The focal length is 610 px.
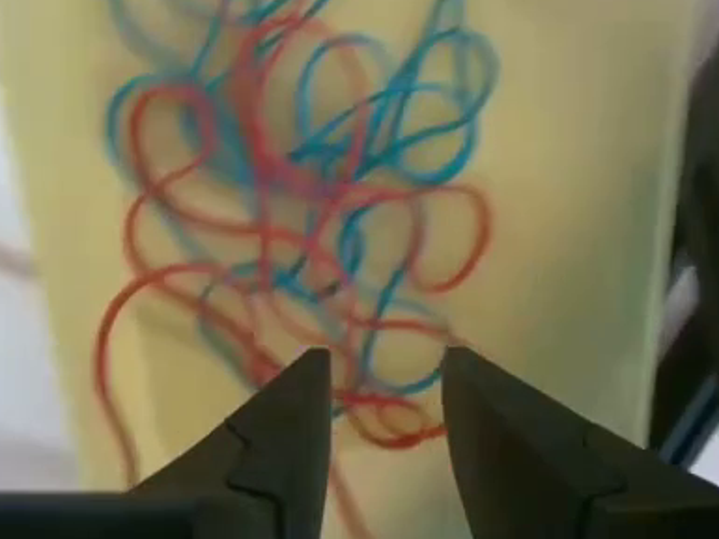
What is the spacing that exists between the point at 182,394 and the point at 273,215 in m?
0.062

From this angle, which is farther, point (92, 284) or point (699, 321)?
point (699, 321)

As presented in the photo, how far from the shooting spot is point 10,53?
0.146 m

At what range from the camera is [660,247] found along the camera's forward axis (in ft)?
0.726

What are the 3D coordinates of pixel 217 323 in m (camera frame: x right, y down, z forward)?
(-0.043, 0.016, 0.181)

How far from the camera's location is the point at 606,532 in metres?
0.057

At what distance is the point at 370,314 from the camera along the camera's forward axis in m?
0.195

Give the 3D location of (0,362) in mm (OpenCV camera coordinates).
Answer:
(-101, 26, 166)

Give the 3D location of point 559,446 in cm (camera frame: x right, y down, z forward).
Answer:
(2.3, 2.0, 7.1)

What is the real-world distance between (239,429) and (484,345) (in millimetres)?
150

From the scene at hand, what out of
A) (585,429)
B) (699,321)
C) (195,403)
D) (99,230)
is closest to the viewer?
(585,429)

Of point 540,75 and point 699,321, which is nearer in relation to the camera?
point 540,75

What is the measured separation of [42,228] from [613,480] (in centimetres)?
15.1

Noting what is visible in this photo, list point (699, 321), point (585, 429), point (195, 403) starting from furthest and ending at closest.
point (699, 321) → point (195, 403) → point (585, 429)

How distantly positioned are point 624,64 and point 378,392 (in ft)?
0.436

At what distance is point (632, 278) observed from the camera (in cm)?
22.2

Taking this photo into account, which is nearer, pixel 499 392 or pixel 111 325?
pixel 499 392

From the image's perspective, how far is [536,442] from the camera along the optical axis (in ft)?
0.236

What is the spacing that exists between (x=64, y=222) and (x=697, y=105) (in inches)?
7.89

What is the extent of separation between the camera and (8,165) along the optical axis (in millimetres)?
153

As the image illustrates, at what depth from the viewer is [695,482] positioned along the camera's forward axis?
0.210ft

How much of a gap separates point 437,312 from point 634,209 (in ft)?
0.256

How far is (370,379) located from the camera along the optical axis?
0.202m
